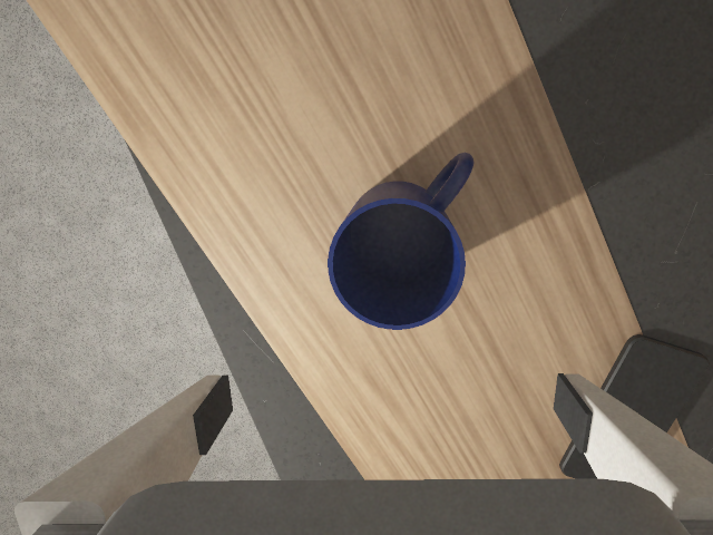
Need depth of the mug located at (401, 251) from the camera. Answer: 12.7 in
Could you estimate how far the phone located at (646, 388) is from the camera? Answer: 13.0 in
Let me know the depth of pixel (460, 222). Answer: 12.4 in
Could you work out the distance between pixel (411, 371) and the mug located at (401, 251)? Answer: 4.4 in
